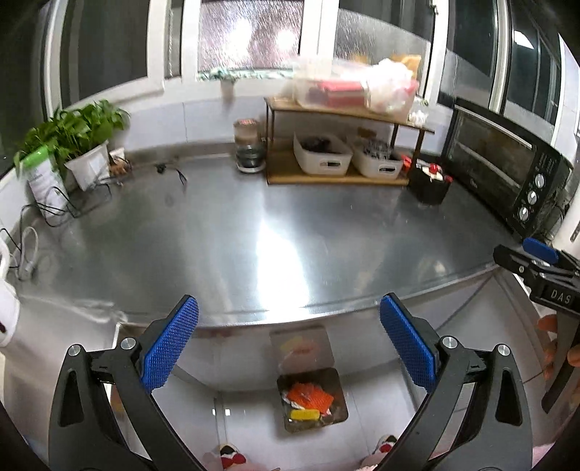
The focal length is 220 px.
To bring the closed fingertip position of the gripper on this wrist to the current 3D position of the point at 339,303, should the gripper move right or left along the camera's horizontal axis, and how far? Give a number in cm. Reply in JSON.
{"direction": "right", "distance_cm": 7.0}

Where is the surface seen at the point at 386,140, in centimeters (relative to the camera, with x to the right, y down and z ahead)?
(37.3, -36.0, 75.0)

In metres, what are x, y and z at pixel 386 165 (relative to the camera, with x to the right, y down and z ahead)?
(0.270, -0.192, 0.566)

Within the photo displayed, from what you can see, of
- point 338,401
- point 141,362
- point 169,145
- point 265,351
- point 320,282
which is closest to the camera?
point 141,362

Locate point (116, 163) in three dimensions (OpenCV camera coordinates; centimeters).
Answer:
(-59.0, -23.8, 55.8)

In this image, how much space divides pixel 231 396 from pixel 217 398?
0.212 feet

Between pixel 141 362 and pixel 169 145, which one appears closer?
pixel 141 362

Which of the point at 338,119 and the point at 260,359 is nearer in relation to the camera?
the point at 260,359

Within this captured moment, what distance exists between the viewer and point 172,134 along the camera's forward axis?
606 mm

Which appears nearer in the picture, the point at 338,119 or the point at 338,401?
the point at 338,401

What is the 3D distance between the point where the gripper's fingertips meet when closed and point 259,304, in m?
0.179

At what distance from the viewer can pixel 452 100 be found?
2.120 ft

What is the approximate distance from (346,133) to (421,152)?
379 mm

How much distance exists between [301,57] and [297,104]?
12.7 cm

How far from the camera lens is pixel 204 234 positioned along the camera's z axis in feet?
1.273

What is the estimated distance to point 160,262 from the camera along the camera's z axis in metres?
0.328

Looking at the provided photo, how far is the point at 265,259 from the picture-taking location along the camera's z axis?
0.355m

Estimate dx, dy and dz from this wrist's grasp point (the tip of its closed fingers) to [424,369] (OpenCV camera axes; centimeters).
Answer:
(5.0, 1.6, -7.0)

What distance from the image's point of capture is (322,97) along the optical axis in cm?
45.1

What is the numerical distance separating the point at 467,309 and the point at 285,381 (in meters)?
0.654

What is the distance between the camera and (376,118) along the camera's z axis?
0.459 metres

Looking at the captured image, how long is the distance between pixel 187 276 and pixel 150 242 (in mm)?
124

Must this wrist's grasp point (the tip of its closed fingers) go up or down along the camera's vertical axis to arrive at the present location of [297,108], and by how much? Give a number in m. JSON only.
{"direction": "up", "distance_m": 0.306}

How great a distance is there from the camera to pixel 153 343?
6.8 cm

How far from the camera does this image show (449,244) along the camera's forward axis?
416mm

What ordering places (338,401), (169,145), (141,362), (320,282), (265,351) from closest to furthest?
(141,362) < (320,282) < (265,351) < (338,401) < (169,145)

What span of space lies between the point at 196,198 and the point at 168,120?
35.0 centimetres
